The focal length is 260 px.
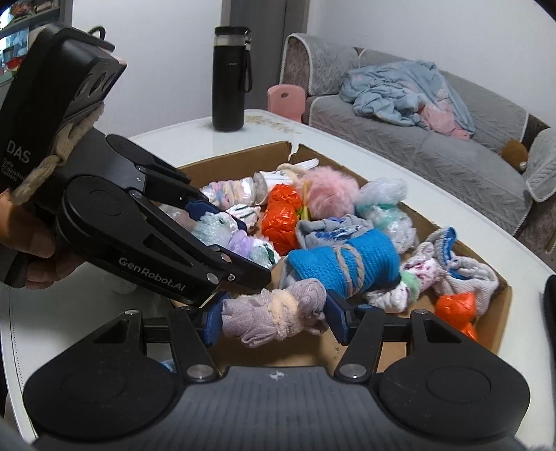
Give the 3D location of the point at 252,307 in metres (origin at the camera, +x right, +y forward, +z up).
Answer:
(-0.012, 0.132, -0.037)

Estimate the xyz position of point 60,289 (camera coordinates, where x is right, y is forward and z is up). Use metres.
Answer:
(-0.212, 0.185, -0.051)

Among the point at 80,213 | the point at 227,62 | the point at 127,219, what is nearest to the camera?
the point at 80,213

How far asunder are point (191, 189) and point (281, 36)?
2134mm

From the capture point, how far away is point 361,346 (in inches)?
2.85

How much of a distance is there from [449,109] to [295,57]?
2.973ft

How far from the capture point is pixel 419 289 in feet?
0.588

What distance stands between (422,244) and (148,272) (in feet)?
0.744

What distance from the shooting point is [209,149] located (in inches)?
16.69

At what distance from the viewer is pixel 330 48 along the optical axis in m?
1.156

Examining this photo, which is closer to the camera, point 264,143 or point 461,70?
point 264,143

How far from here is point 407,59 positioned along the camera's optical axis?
1.200 m

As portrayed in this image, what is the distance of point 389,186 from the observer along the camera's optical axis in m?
0.231

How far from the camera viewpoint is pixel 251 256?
18.2 cm

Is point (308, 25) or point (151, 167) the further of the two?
point (308, 25)

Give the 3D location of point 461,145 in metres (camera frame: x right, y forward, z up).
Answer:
(0.889, 0.943, 0.443)

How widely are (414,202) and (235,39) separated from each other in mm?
426

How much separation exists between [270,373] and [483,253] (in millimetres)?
361

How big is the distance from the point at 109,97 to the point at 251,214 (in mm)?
1274

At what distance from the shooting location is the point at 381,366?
0.160 metres

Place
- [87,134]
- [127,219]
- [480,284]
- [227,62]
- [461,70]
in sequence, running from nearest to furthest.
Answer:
1. [127,219]
2. [87,134]
3. [480,284]
4. [227,62]
5. [461,70]

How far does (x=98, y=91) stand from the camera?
101 mm

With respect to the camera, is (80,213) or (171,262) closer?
(80,213)
